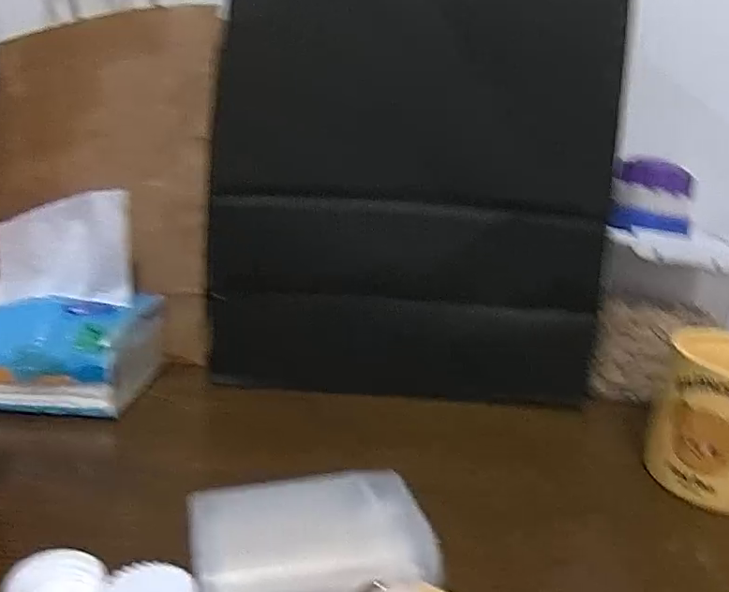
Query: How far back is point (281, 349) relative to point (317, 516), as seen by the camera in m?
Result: Estimated 0.216 m.
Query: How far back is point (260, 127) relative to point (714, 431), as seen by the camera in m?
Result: Estimated 0.111 m.
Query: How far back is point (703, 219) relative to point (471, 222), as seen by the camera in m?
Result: Estimated 0.099 m.
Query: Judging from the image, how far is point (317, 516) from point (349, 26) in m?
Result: Estimated: 0.306 m.
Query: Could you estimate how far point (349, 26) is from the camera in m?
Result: Estimated at 0.418 m.
